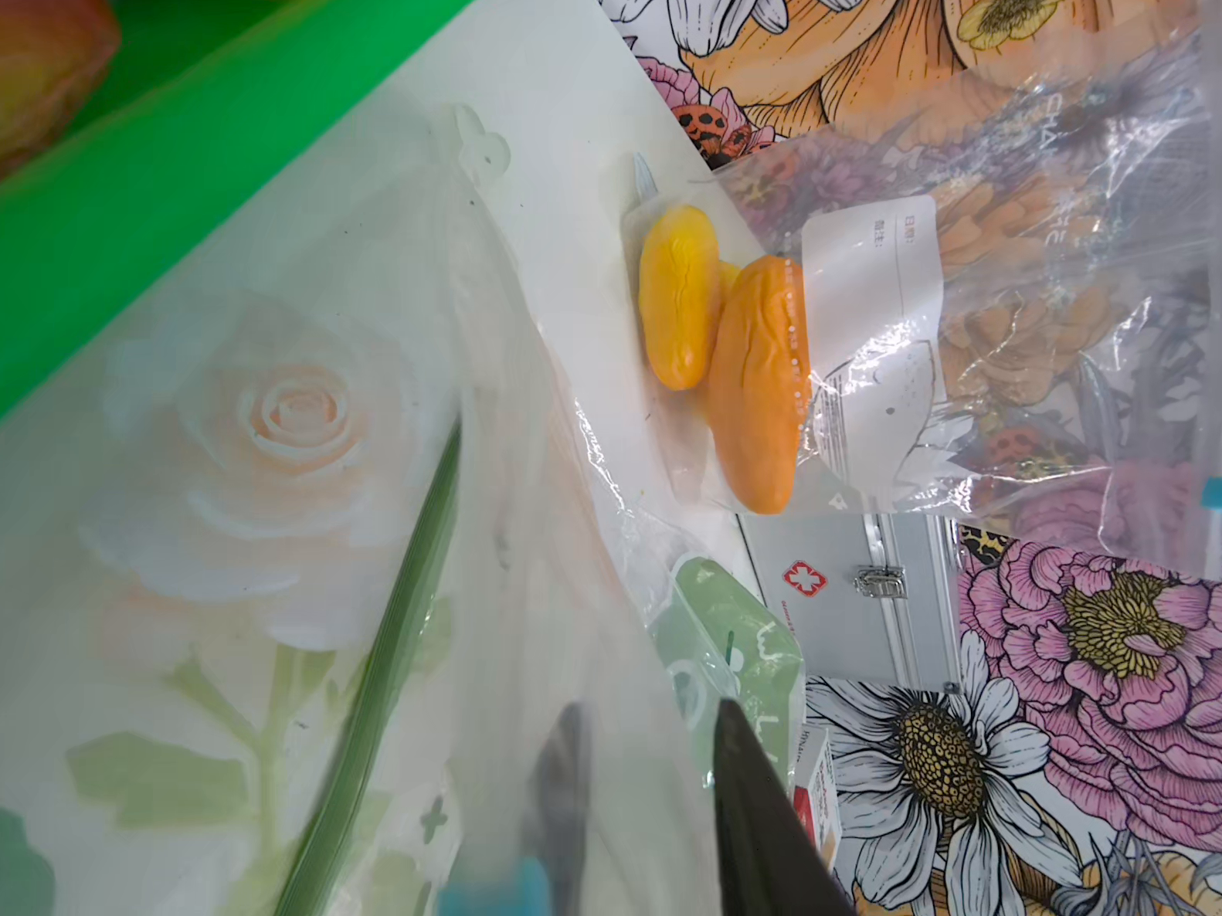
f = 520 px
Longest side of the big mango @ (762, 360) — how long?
Approx. 157mm.
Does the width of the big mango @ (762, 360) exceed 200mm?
No.
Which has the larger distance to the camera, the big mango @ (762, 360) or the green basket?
The big mango.
